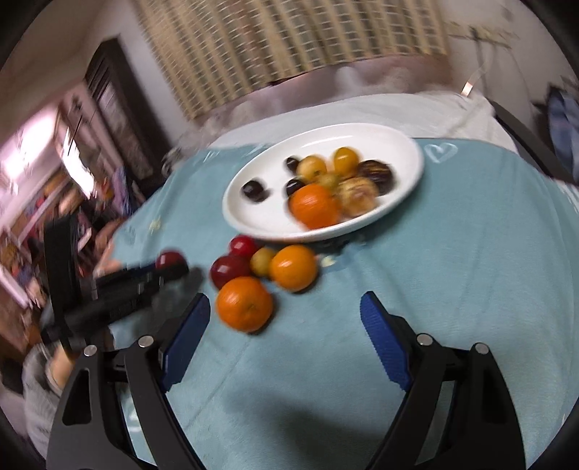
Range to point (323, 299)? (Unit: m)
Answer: Roughly 0.171 m.
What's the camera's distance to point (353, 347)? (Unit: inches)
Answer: Maybe 5.2 in.
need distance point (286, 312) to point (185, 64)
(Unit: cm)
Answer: Best guess: 131.9 cm.
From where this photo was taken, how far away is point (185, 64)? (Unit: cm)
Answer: It's about 84.6 cm away.
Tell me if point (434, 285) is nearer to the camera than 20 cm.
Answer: yes
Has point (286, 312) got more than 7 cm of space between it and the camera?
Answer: yes
